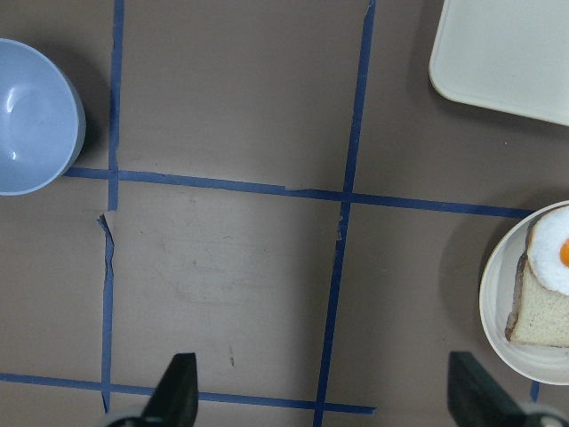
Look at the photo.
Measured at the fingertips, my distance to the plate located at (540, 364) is 40 centimeters.
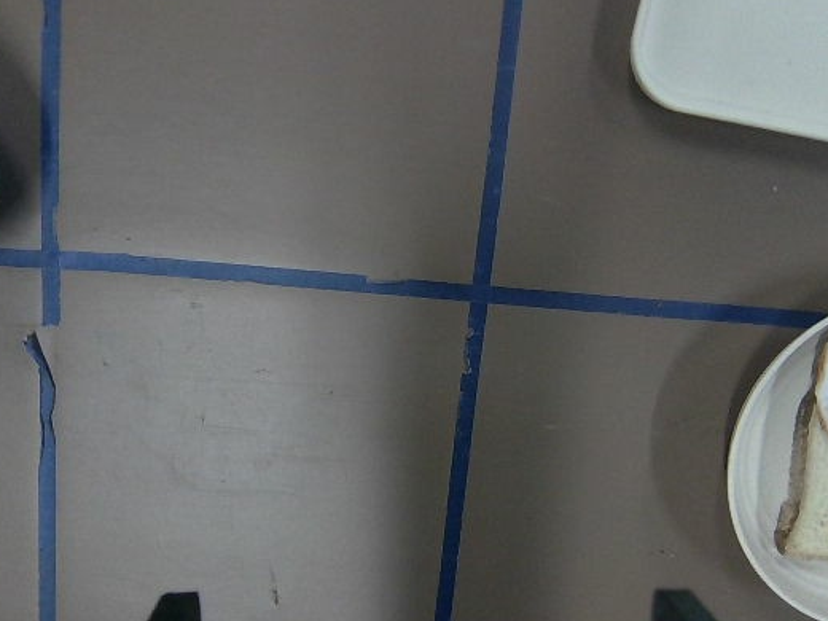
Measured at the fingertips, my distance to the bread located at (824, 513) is 36 centimeters.
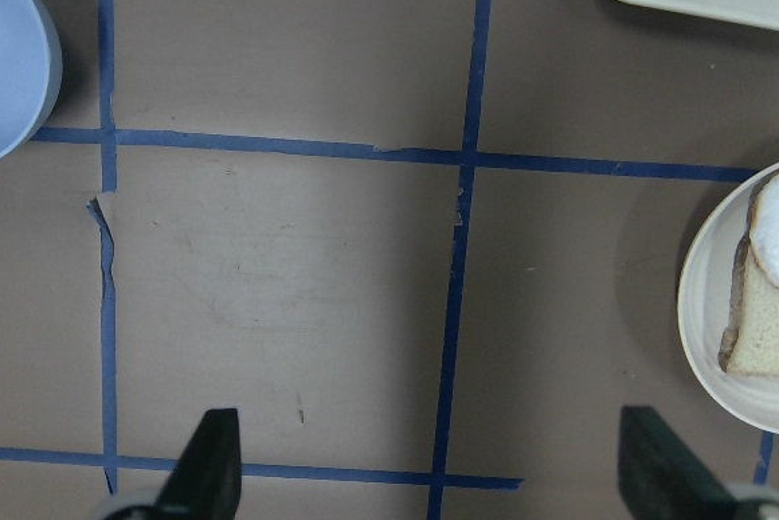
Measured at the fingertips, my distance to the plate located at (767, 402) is 39 centimeters.
